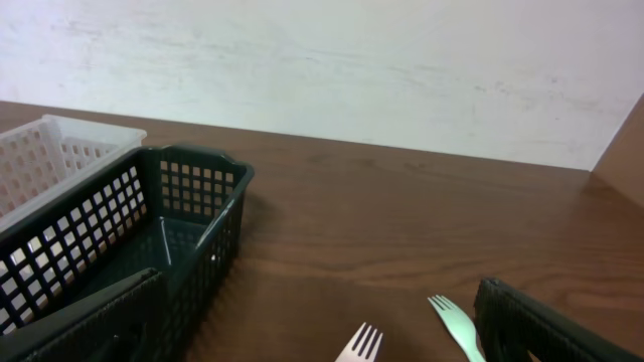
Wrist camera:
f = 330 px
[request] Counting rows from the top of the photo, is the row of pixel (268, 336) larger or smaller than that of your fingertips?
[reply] The row number is larger for pixel (268, 336).
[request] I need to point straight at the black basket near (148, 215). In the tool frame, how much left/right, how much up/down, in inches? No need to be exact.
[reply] To line the gripper up with the black basket near (148, 215) in its own frame, it should move 7 inches to the left and 4 inches down.
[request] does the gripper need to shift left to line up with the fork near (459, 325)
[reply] No
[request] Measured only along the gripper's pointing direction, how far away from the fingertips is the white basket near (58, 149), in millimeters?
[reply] Around 263 millimeters to go.
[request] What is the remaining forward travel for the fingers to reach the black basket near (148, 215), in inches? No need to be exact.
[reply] I'd say 9 inches.
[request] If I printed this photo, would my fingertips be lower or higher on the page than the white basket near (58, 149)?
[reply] In the photo, the fingertips appear lower than the white basket near (58, 149).
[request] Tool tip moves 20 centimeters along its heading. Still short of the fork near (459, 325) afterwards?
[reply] No
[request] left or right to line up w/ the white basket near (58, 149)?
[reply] Hmm, left.
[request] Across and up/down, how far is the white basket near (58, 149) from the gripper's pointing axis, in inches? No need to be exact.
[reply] You'd move 11 inches to the left and 2 inches down.
